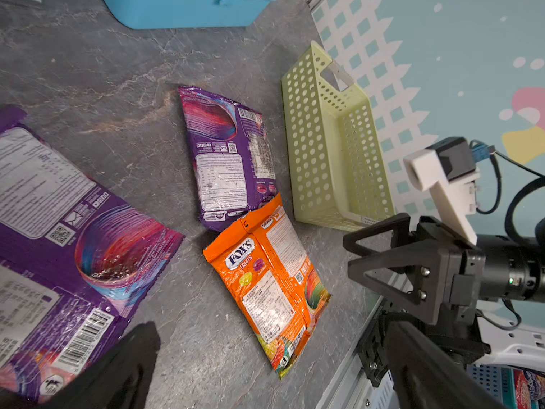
[request] which direction does the basket @ (320, 164) need to be dragged to reach the purple bag @ (227, 136), right or left? Return JSON.
[reply] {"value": "left"}
[request] The purple bag @ (227, 136) remains still. In the picture, must the orange candy bag @ (256, 254) travel down or up to get to it? Return JSON.
[reply] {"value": "up"}
[request] Compared to the basket @ (320, 164), which way vertically is the orange candy bag @ (256, 254) in the image, down or up? Return JSON.
[reply] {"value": "down"}
[request] Relative to the orange candy bag @ (256, 254), is the gripper positioned on the left or the right in this image? Return JSON.
[reply] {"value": "right"}
